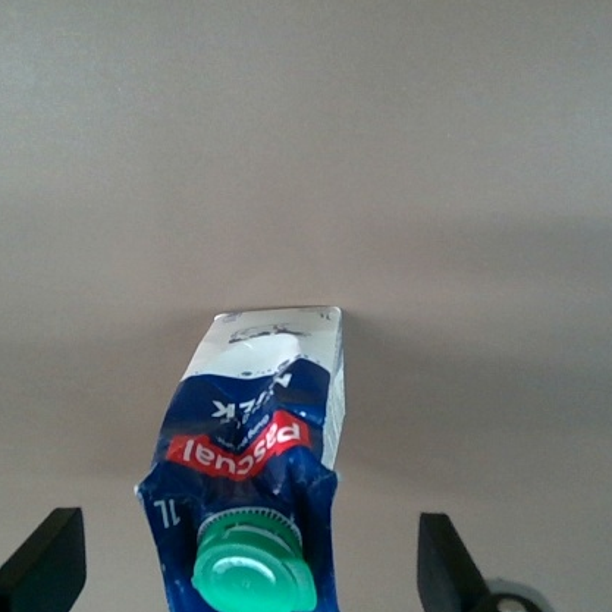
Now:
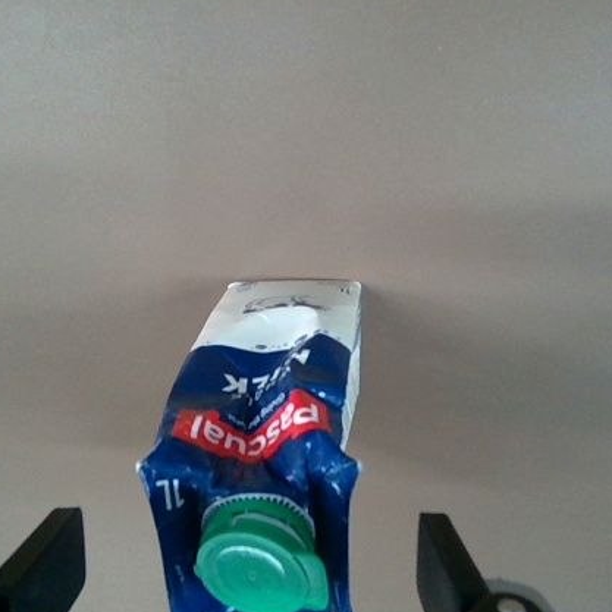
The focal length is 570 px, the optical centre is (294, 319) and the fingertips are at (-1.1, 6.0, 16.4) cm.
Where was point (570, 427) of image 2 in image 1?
[557, 435]
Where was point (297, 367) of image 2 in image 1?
[279, 390]
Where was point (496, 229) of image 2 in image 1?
[475, 249]
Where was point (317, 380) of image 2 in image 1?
[299, 401]
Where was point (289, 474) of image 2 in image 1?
[275, 488]
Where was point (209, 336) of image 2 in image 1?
[198, 366]
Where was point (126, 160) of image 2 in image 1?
[114, 201]
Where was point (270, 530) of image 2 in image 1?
[260, 540]
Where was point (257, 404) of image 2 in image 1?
[244, 427]
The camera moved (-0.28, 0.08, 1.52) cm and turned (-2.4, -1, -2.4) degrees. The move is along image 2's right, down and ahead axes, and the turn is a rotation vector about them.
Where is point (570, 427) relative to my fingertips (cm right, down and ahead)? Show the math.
Same point in image 1: (557, 435)
Lens distortion: small
With the camera's turn undone = (557, 435) rotated by (2.4, 1, 2.4) degrees = (562, 422)
Disparity in x = 562 − 570 = -8 px, too small to triangulate
Estimated depth ≈ 33.0 cm
Right of the camera = (x − centre x) × depth / focal length = (570 − 294) × 33.0 / 570 = 16.0 cm
Down from the camera = (y − centre y) × depth / focal length = (427 − 319) × 33.0 / 570 = 6.3 cm
From the fingertips = (right, down, depth) − fingertips = (16.0, 6.3, 33.0) − (-1.1, 6.0, 16.4) = (17.1, 0.3, 16.6) cm
Between the fingers? no
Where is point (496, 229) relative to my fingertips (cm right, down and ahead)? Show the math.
Same point in image 1: (475, 249)
Lens distortion: small
With the camera's turn undone = (475, 249) rotated by (2.4, 1, 2.4) degrees = (490, 232)
Disparity in x = 490 − 496 = -6 px, too small to triangulate
Estimated depth ≈ 29.8 cm
Right of the camera = (x − centre x) × depth / focal length = (496 − 294) × 29.8 / 570 = 10.6 cm
Down from the camera = (y − centre y) × depth / focal length = (229 − 319) × 29.8 / 570 = -4.7 cm
From the fingertips = (right, down, depth) − fingertips = (10.6, -4.7, 29.8) − (-1.1, 6.0, 16.4) = (11.7, -10.7, 13.4) cm
Between the fingers? no
